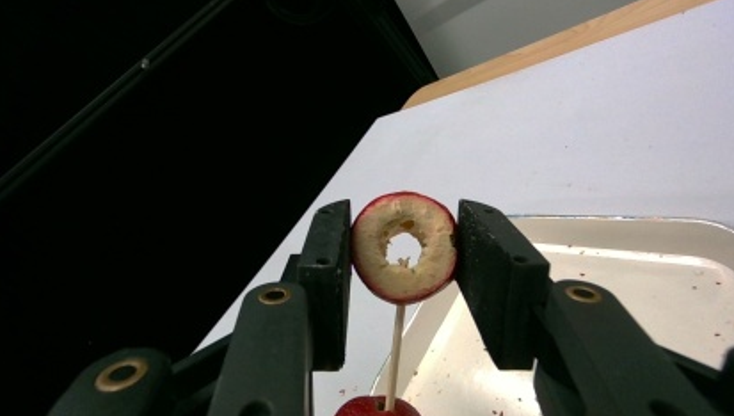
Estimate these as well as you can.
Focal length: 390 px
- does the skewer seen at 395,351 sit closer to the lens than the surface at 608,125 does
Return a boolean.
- true
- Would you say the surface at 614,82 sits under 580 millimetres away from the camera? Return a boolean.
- true
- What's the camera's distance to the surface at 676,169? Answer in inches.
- Approximately 8.0 inches.
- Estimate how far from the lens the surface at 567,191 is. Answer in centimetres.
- About 24.6 centimetres from the camera.
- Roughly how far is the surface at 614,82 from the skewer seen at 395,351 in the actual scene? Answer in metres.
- I'd say 0.293 metres.
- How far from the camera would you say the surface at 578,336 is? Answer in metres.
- Estimated at 0.057 metres.
